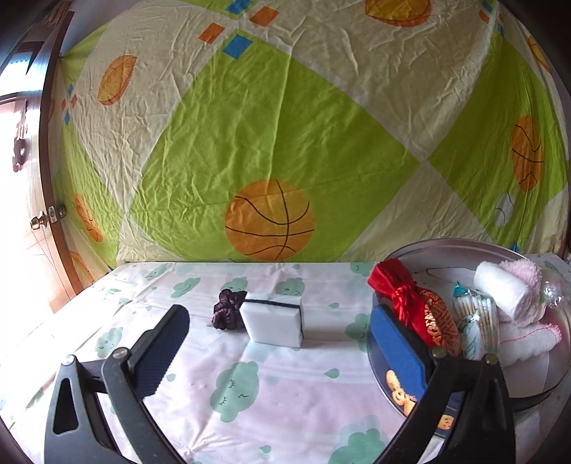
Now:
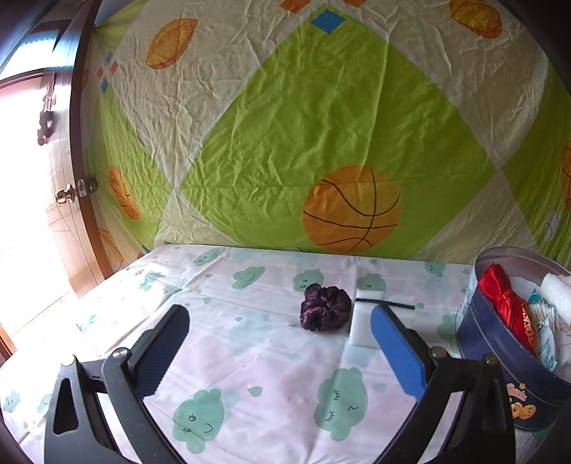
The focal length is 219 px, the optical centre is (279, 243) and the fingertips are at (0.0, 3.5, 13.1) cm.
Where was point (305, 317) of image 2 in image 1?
[214, 317]
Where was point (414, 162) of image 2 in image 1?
[319, 169]
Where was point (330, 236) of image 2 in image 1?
[253, 246]
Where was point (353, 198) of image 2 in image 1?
[264, 209]
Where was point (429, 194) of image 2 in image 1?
[342, 196]
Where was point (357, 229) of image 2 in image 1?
[276, 237]
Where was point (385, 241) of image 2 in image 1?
[308, 246]
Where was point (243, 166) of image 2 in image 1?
[173, 190]
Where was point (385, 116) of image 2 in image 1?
[286, 129]
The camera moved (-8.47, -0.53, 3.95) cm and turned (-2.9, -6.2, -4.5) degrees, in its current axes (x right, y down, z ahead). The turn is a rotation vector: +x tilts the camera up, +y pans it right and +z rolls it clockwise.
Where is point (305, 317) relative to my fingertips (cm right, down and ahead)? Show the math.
In image 1: (214, 317)
Lens distortion: too large to triangulate
Depth by eye ≈ 21.7 cm
Right of the camera ≈ 2.7 cm
Down from the camera ≈ 7.6 cm
Offset = (right, down, depth) - fingertips = (2.7, 7.6, 21.7) - (0.0, 3.5, 13.1) = (2.7, 4.1, 8.6) cm
Between the fingers? no
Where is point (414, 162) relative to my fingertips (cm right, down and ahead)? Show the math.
In image 1: (319, 169)
Lens distortion: too large to triangulate
Depth by eye ≈ 23.7 cm
Right of the camera ≈ 18.1 cm
Down from the camera ≈ -10.8 cm
Offset = (right, down, depth) - fingertips = (18.1, -10.8, 23.7) - (0.0, 3.5, 13.1) = (18.1, -14.3, 10.6) cm
Between the fingers? no
